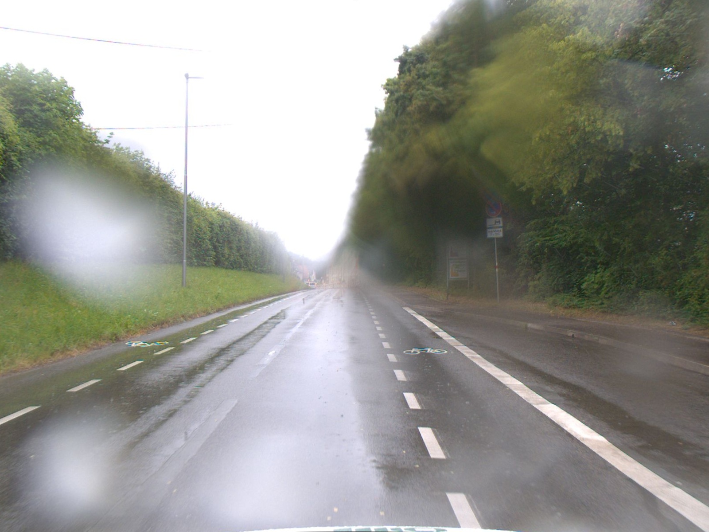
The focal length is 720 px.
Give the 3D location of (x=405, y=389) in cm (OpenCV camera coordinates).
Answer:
(64, 147, 898)

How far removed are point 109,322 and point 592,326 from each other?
34.8 ft

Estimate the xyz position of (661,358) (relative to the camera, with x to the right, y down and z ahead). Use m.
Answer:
(5.18, 1.49, 12.10)

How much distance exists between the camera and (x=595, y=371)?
1045 centimetres

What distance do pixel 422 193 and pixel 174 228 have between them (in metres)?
10.6

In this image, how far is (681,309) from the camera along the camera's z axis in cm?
1618

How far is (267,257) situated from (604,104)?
5420cm

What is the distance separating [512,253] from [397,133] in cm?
780

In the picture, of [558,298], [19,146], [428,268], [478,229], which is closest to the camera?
[19,146]

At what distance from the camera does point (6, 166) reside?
14.9 m

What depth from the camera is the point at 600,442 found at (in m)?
6.28

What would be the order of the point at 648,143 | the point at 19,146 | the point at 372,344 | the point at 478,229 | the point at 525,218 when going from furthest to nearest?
the point at 478,229
the point at 525,218
the point at 648,143
the point at 19,146
the point at 372,344

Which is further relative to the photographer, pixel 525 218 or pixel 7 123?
pixel 525 218

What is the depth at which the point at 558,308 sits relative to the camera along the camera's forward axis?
20.8 m

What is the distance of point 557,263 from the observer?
2296 centimetres

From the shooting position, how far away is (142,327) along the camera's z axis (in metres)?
16.5

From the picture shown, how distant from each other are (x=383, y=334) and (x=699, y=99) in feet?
25.1

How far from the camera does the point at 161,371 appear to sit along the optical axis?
10256 mm

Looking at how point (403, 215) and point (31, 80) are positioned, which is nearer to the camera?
point (31, 80)

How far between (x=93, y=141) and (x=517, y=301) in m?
14.4

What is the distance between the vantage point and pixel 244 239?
5290 centimetres

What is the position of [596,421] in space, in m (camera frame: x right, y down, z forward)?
(2.39, 1.46, 7.09)

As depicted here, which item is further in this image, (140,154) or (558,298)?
(140,154)
